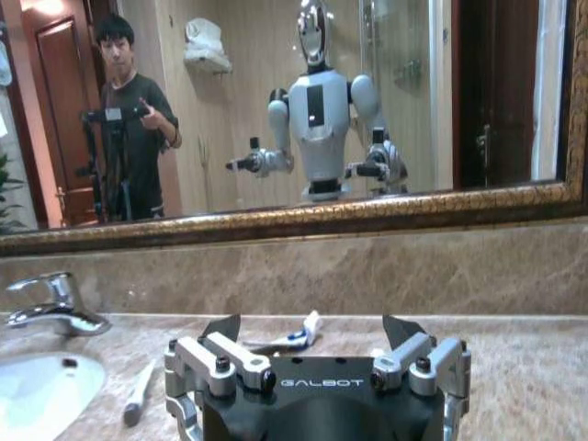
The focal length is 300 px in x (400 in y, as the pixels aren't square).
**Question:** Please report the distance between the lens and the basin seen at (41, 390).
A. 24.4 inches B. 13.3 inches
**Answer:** A. 24.4 inches

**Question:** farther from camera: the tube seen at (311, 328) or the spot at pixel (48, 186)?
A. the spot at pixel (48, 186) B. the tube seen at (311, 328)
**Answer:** A. the spot at pixel (48, 186)

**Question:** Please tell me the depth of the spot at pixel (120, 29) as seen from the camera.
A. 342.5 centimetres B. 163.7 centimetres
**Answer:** B. 163.7 centimetres

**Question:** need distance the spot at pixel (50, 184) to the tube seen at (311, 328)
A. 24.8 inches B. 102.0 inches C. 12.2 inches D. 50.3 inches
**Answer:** B. 102.0 inches

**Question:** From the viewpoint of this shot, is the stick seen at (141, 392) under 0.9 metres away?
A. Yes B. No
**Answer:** A. Yes

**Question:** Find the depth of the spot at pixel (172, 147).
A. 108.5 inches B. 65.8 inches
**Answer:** B. 65.8 inches

